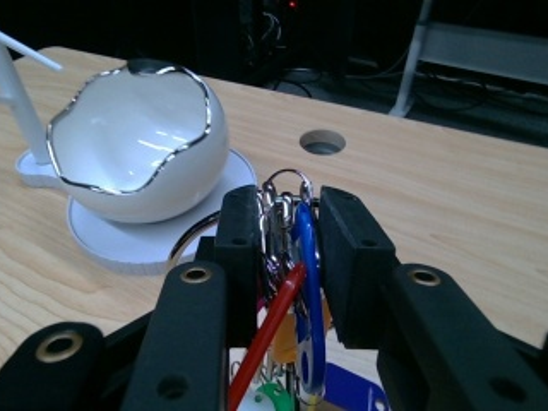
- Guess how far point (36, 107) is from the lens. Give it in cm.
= 48.3
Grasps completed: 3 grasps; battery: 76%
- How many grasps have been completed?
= 3 grasps
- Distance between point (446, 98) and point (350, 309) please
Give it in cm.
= 193.6
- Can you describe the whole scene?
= A black two-fingered gripper reaches over a light wooden table and holds a cluster of metal rings and chains with red and blue pieces. To the left, a glossy white bowl with a wavy silver rim sits on a round white base. The background beyond the table is dark, with some cables and a grey metal frame.
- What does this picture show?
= A black gripper holds a bunch of metal rings, chains and colourful clips above a wooden table, near a white bowl with a silver rim.
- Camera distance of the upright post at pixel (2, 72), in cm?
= 30.4
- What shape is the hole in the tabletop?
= The hole is round.
